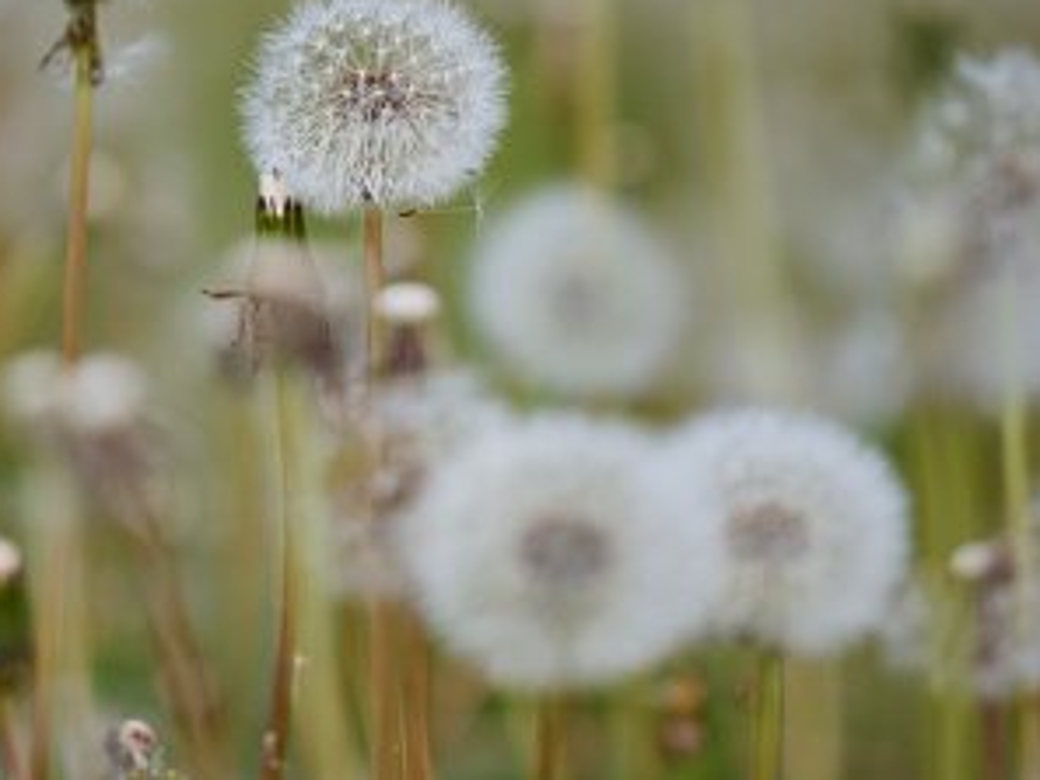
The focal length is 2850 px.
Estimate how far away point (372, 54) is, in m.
0.437
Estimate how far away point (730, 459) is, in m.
0.456
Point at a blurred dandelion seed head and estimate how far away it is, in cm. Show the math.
Location: (562, 554)
Edges: (400, 540), (723, 568)
Size in the image = √((723 − 400)² + (568 − 540)²) = 324 px
True size ≈ 4.8 cm
Depth = focal length × true size ÷ size in the image = 2850 × 4.8 ÷ 324 = 42.2 cm
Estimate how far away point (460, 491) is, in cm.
42.1
